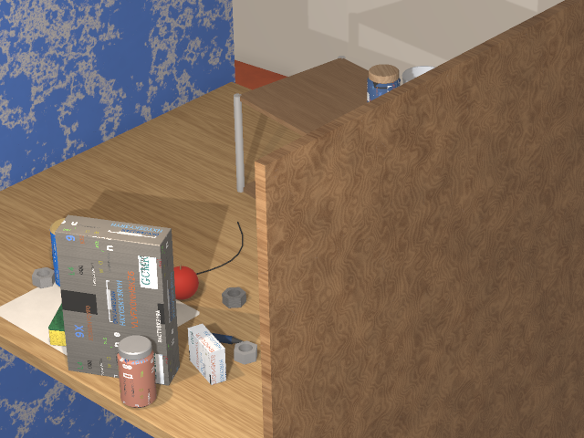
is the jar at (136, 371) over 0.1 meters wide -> Nope
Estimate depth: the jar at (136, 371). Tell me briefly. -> Looks like 2.9 meters.
